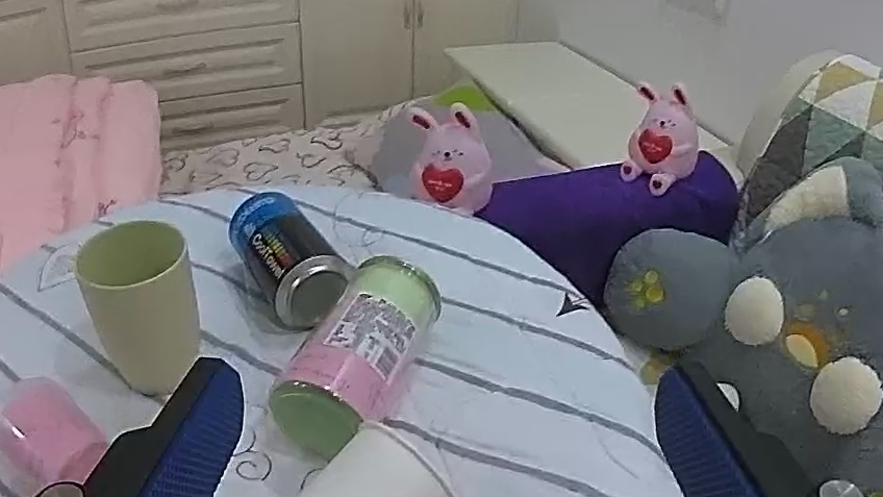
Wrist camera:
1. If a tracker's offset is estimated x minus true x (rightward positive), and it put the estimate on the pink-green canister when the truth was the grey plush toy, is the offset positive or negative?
negative
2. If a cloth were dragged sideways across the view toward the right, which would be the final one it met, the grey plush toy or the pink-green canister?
the grey plush toy
